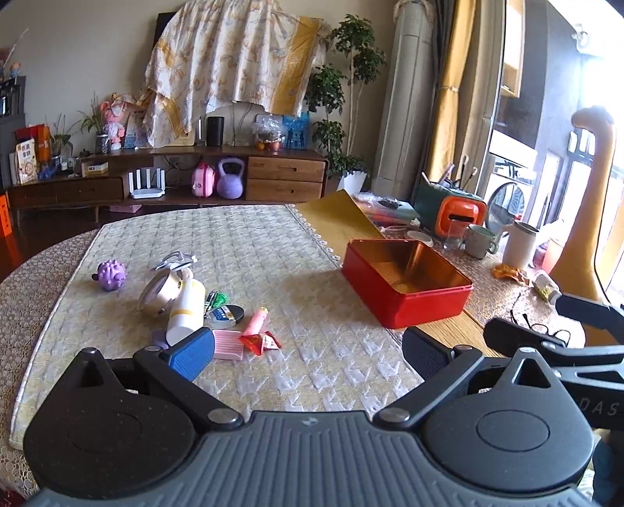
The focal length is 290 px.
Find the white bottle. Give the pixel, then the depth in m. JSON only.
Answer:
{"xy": [186, 308], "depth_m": 0.339}

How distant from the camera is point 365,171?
1.97 m

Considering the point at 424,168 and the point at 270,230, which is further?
the point at 424,168

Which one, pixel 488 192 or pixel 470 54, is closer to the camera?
pixel 470 54

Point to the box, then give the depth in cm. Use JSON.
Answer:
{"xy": [406, 283], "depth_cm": 55.7}

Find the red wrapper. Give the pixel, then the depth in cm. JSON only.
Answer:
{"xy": [259, 342], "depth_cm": 34.3}

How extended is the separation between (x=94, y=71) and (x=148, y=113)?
67.6 centimetres

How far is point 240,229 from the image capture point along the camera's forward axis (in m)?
0.68

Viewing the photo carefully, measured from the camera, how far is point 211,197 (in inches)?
71.59

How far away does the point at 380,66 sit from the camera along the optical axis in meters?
1.70

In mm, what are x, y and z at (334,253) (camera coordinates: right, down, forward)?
(55, -13, 624)

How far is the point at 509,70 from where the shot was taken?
1690 millimetres

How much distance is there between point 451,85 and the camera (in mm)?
1445

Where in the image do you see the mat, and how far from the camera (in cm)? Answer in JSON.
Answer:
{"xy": [273, 254], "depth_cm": 58.8}

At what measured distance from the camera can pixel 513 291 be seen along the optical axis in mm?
583

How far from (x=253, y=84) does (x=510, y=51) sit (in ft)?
7.35

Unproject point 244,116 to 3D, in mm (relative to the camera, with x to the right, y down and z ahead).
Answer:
(-462, -1031, 1892)

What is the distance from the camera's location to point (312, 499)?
37 millimetres

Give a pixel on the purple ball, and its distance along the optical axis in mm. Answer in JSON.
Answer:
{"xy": [111, 275], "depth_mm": 385}

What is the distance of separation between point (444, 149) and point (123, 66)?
230.3 cm

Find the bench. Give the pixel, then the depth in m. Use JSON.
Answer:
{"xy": [460, 332], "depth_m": 0.432}

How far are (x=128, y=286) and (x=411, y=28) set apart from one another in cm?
212.0

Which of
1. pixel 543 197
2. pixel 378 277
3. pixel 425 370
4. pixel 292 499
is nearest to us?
pixel 292 499
